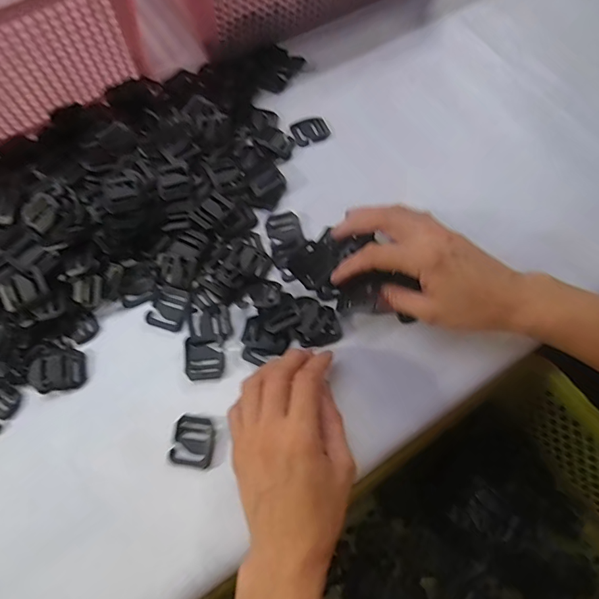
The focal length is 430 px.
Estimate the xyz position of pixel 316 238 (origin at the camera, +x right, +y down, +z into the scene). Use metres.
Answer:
(0.015, -0.053, 0.370)

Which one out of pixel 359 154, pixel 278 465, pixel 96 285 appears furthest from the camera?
pixel 359 154

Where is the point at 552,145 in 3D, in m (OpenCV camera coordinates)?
(0.250, -0.152, 0.423)

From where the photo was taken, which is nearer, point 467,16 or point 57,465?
point 57,465

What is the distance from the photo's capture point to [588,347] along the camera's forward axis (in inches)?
11.35

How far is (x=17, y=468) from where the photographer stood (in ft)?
1.001

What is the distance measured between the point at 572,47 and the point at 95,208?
1.695 ft

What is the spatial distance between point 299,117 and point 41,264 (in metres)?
0.269

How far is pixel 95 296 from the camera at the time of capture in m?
0.337

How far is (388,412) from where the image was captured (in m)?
0.312

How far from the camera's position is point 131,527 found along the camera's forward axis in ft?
0.940

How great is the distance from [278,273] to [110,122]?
21.6 centimetres

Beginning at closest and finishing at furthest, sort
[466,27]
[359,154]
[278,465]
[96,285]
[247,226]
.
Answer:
[278,465] < [96,285] < [247,226] < [359,154] < [466,27]

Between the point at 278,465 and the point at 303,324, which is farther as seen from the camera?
the point at 303,324

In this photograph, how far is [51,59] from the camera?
371mm

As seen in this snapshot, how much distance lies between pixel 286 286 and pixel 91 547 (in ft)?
0.748

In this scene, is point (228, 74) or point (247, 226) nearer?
point (247, 226)

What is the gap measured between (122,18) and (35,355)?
11.60 inches

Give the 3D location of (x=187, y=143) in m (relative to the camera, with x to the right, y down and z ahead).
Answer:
(-0.101, -0.141, 0.388)

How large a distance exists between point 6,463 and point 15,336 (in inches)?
3.60

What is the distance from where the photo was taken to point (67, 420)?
31.6cm

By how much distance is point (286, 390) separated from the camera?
0.275 metres

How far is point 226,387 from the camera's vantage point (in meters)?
0.323
